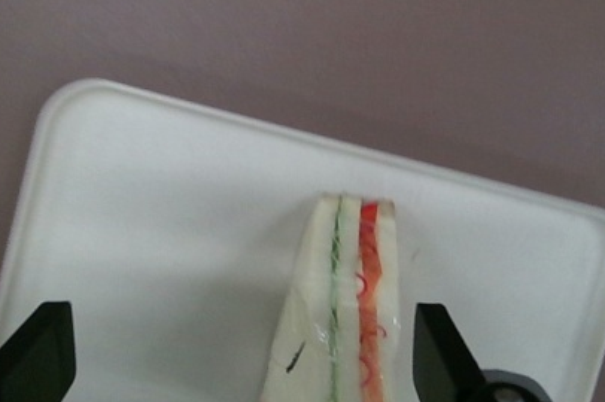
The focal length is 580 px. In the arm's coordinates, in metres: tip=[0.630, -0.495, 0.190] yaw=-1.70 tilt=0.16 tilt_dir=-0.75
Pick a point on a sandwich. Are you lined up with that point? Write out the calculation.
Sandwich: pixel (340, 344)
Where the gripper would land: (240, 203)
Offset right in the picture: about 0.049 m
Offset up in the picture: about -0.064 m
Picture right, in the arm's axes = (cos(yaw), sin(yaw)) = (cos(-1.70), sin(-1.70)) = (-0.129, -0.992)
Picture up, in the arm's axes = (-sin(yaw), cos(yaw)) = (0.992, -0.129)
Move = offset right * picture right + offset up * picture up = 0.049 * (-0.129, -0.992) + (-0.064) * (0.992, -0.129) = (-0.070, -0.040) m
Target = tip + move = (0.630, -0.495) + (-0.070, -0.040) = (0.560, -0.535) m
Distance to move = sqrt((-0.070)^2 + (-0.040)^2) = 0.081 m
Lined up (within 0.02 m)? 0.081 >= 0.02, so no
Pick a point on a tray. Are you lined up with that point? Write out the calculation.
Tray: pixel (155, 194)
Where the gripper would land: (240, 203)
Offset right in the picture: about -0.051 m
Offset up in the picture: about 0.007 m
Picture right, in the arm's axes = (cos(yaw), sin(yaw)) = (cos(-1.70), sin(-1.70)) = (-0.129, -0.992)
Picture up, in the arm's axes = (-sin(yaw), cos(yaw)) = (0.992, -0.129)
Move = offset right * picture right + offset up * picture up = -0.051 * (-0.129, -0.992) + 0.007 * (0.992, -0.129) = (0.014, 0.050) m
Target = tip + move = (0.630, -0.495) + (0.014, 0.050) = (0.644, -0.445) m
Distance to move = sqrt(0.014^2 + 0.050^2) = 0.052 m
Lined up (within 0.02 m)? 0.052 >= 0.02, so no
